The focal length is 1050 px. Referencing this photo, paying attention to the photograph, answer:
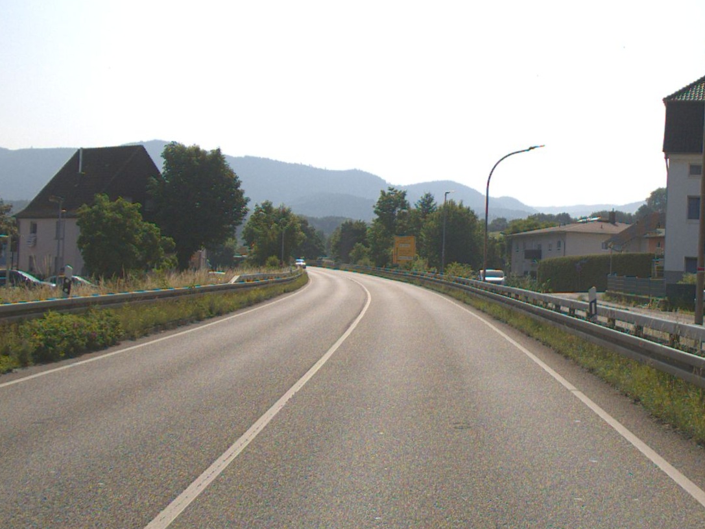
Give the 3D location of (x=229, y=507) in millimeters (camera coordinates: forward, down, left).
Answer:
(6817, 1479, 776)

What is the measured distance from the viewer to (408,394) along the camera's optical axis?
12765mm

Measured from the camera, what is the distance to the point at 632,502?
22.6ft

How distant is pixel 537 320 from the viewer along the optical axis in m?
24.1

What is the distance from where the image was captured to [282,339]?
22161 mm

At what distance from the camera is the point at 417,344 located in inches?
826

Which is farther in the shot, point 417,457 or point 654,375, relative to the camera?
point 654,375

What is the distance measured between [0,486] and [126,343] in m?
13.7

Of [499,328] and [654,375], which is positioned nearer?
[654,375]

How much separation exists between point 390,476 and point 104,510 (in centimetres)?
210

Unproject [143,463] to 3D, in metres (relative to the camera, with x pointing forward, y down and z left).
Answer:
(8.44, 1.49, 1.63)

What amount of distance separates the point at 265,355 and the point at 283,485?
1098 centimetres

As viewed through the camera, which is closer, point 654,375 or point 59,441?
point 59,441

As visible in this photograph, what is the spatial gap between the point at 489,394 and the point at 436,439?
3536 millimetres

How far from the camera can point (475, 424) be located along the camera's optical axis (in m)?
10.3

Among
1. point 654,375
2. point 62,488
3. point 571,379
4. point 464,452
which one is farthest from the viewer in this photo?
point 571,379

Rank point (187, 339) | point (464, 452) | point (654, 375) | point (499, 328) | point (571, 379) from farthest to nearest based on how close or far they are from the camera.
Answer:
point (499, 328) → point (187, 339) → point (571, 379) → point (654, 375) → point (464, 452)

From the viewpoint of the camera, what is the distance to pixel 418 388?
1343 centimetres

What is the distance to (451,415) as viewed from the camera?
11.0 meters

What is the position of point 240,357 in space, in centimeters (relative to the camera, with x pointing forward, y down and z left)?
(1800, 151, 188)

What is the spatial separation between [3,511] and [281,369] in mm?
9290

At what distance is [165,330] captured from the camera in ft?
81.3

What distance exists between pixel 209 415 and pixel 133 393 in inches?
90.7
